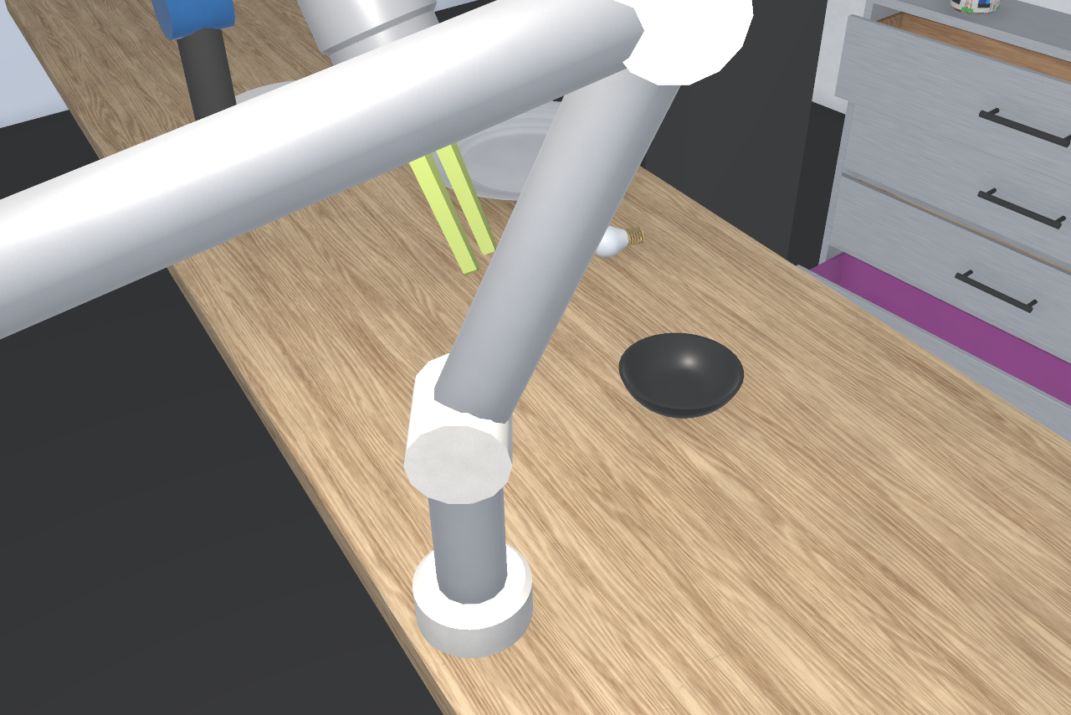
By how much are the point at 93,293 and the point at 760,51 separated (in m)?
1.93

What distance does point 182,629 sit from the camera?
1.78 meters

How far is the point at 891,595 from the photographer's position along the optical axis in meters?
0.66

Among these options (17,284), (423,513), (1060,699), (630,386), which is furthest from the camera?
(630,386)

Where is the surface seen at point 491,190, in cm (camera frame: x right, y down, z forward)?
(-4.7, -17.7, 108.3)

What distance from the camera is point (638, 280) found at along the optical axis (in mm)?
954

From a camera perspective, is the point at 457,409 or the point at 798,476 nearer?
the point at 457,409

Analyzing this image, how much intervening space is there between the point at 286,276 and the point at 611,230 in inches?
12.21

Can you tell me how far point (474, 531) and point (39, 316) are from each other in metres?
0.28

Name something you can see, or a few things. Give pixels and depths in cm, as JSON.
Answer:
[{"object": "bowl", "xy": [680, 374], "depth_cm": 83.4}]

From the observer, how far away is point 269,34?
1.49 m

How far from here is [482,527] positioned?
22.64 inches

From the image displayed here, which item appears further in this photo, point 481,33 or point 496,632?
point 496,632

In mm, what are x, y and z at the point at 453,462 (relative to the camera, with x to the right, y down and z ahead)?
(-42, 54, 529)

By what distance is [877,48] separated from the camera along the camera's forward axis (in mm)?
1761

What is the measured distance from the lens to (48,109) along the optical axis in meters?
3.51

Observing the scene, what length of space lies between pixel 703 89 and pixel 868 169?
36.2cm

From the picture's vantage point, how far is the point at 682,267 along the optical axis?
0.97 metres
